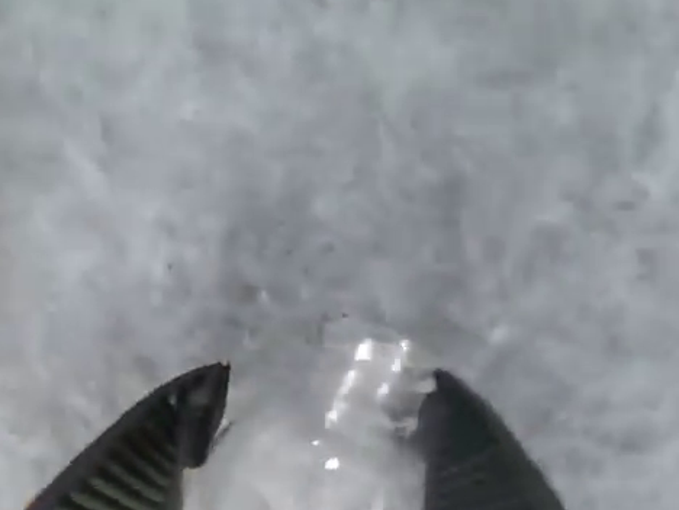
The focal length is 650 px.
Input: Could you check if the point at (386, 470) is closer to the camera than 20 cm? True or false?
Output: True.
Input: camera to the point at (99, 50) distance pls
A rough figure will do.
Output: 12 cm.
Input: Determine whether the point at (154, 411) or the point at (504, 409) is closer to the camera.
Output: The point at (154, 411).
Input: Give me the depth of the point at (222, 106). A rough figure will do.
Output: 12 cm.
